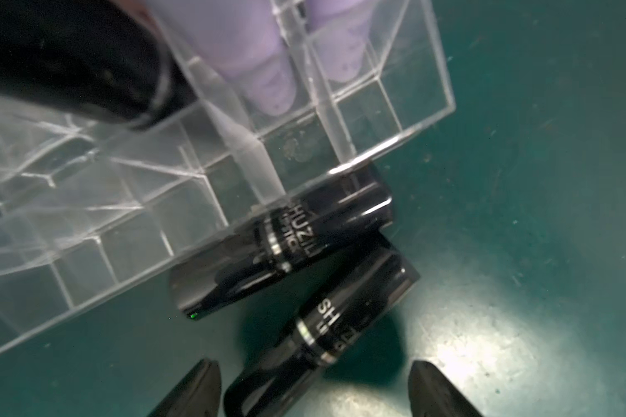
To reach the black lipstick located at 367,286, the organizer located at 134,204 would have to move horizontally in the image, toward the right.
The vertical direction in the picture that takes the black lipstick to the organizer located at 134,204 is up.
